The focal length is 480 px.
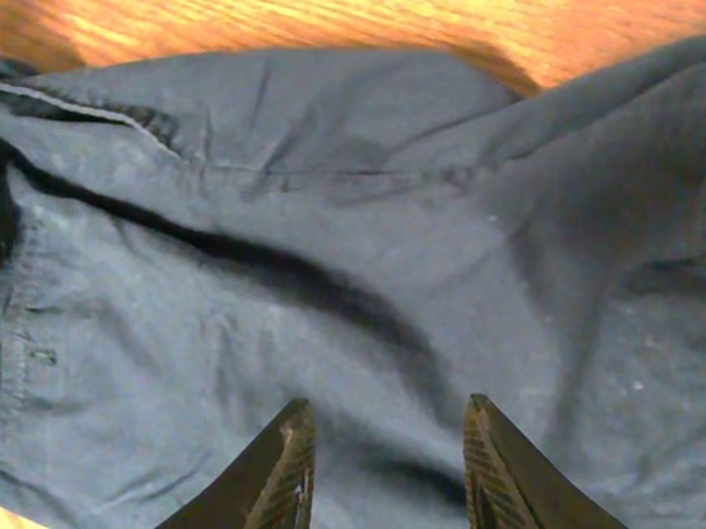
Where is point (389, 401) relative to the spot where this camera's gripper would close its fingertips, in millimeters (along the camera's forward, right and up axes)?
(135, 11, -32)

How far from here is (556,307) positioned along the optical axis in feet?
0.700

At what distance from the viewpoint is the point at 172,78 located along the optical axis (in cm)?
27.1

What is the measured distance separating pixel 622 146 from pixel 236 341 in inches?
8.32

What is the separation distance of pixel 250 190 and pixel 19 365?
182mm

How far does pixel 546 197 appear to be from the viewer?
21.5cm

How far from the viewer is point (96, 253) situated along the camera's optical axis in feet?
0.947

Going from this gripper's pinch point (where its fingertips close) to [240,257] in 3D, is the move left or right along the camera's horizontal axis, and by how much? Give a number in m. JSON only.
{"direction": "left", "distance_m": 0.067}

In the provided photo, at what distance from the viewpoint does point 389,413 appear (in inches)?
9.07

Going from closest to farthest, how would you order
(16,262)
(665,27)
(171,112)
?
(665,27) → (171,112) → (16,262)

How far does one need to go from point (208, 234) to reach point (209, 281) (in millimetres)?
30

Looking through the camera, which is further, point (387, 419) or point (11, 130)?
point (11, 130)

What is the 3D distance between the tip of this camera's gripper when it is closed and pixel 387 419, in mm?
143

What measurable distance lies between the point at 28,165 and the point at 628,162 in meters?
0.340

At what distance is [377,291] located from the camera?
0.244m

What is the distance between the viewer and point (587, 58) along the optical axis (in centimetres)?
22.0

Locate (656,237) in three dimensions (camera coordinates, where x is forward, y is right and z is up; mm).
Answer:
(207, 139, 12)

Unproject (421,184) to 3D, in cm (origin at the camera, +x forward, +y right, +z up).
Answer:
(23.3, 3.4, 3.9)

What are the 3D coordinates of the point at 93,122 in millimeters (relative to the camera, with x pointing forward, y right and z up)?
(285, -150, 82)

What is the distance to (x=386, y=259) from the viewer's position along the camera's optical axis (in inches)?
9.49

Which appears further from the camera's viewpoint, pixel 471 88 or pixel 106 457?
pixel 106 457

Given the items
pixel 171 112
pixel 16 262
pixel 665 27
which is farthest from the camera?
pixel 16 262

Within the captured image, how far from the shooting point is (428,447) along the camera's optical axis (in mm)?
226

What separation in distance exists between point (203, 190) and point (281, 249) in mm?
56

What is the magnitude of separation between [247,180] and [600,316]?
7.52 inches

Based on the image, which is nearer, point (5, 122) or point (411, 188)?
point (411, 188)

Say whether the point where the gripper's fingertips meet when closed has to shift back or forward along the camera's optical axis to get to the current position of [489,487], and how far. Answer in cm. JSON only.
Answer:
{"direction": "back", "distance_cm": 2.0}
